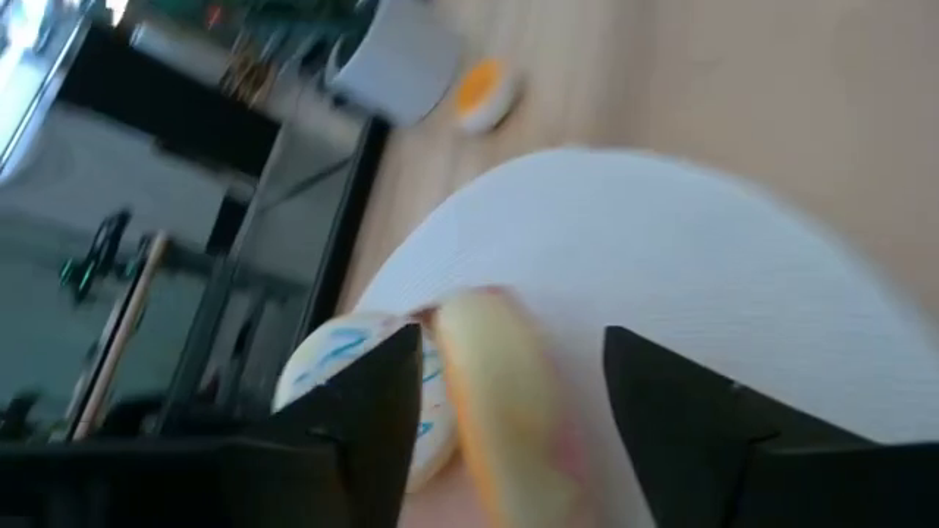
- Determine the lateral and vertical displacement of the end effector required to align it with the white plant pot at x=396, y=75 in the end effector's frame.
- 7.0 centimeters to the left, then 7.1 centimeters up.
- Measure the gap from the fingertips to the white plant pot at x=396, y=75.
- About 31.4 centimeters.
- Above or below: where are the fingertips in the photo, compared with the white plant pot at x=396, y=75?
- Below.
